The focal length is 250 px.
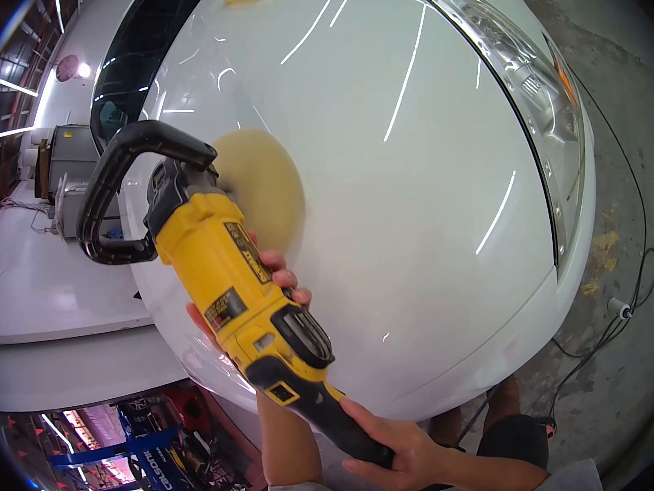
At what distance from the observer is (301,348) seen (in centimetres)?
18.8

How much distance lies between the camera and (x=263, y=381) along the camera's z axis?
17.7cm

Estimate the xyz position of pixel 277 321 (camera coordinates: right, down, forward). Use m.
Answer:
(-0.039, 0.060, 0.191)

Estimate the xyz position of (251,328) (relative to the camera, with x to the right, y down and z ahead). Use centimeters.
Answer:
(-6.0, 6.5, 18.4)

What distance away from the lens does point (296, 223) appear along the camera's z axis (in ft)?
1.087

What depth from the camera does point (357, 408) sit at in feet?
0.637

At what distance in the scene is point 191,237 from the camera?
0.196 metres

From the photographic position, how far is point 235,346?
182 millimetres

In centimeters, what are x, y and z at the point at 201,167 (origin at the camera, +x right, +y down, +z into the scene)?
(-13.3, -8.2, 23.2)

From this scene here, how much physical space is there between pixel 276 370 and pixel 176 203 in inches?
6.51

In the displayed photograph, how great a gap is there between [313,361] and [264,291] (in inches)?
2.75

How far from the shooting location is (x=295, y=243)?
0.346 meters

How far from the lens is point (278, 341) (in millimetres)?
186

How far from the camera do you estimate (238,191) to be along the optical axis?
332 millimetres

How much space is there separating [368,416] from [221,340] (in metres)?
0.151
